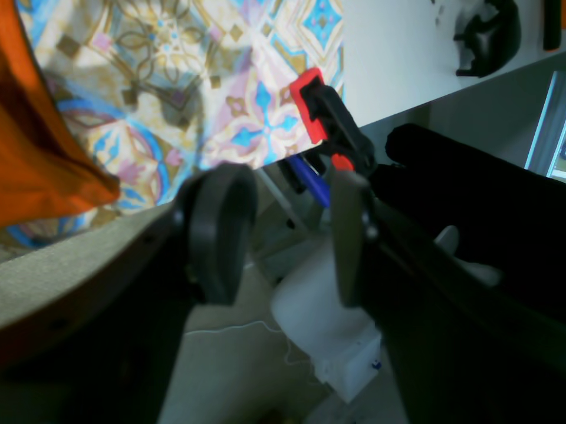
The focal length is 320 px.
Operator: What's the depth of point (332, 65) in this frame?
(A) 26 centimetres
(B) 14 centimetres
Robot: (A)
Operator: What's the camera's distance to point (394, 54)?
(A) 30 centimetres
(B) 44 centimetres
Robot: (A)
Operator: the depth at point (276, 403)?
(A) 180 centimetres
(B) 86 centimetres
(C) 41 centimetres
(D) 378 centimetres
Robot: (A)
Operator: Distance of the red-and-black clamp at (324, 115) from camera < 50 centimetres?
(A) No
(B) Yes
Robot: (B)
